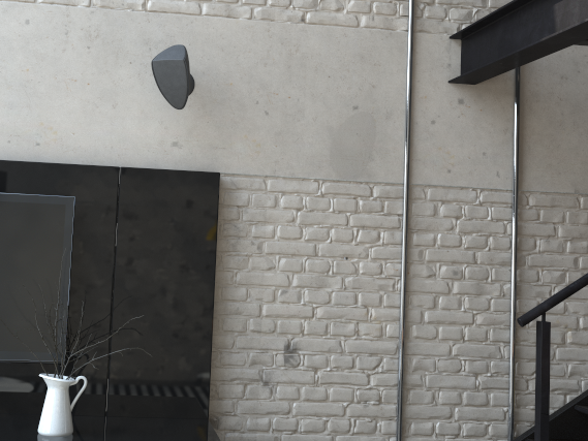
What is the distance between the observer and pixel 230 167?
4.50 m

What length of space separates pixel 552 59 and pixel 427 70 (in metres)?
0.68

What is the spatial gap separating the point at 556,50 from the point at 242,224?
1651 millimetres

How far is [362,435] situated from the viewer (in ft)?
15.2

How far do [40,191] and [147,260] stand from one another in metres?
0.60

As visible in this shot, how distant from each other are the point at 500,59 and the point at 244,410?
2038 millimetres

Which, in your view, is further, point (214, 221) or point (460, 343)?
point (460, 343)

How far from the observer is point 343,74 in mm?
4626

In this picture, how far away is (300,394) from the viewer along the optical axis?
4.56m

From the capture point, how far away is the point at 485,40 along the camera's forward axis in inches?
176

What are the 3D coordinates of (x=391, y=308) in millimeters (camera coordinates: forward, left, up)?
(4666, -478, -434)

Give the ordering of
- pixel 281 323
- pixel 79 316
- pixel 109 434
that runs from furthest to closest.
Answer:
pixel 281 323 > pixel 79 316 > pixel 109 434

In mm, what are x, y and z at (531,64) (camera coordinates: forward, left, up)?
(4840, -1227, 813)

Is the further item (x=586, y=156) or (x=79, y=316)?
(x=586, y=156)

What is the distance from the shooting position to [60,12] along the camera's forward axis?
4.34 m

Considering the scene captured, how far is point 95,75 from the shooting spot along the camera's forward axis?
4.37m

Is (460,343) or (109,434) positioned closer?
(109,434)

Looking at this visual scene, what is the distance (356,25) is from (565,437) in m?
2.25

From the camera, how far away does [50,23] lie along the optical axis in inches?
170

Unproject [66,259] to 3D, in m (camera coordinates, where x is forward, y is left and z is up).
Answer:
(4.17, 1.05, -0.18)

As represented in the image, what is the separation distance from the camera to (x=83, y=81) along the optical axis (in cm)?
435

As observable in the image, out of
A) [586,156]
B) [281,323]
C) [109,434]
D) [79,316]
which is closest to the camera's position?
[109,434]

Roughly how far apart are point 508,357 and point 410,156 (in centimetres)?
113
